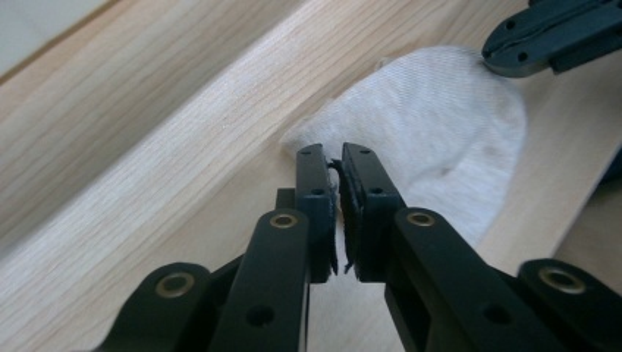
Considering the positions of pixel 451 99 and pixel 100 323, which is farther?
pixel 451 99

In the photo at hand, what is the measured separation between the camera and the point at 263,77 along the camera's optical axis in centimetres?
12.9

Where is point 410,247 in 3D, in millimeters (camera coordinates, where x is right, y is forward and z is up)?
(19, 62, -14)

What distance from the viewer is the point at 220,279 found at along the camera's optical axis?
6.3cm

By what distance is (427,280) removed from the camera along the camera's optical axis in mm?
55

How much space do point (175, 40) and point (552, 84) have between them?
186mm

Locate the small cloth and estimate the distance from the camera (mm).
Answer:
(432, 132), 122 mm

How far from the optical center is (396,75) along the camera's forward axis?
0.121 m

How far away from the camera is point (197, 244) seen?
11.7 centimetres

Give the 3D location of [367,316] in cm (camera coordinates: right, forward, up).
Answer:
(2.3, 13.0, -5.7)

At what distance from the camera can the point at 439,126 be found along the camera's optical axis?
0.403ft

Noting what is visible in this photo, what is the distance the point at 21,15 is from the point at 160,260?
0.085 metres

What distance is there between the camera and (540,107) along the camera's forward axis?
0.164 meters

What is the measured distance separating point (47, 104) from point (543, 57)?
0.171 m

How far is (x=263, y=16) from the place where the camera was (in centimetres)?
13.2

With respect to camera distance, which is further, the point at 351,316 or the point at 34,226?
the point at 351,316

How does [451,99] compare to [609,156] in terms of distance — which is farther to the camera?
[609,156]

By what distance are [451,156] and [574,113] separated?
10.0 cm
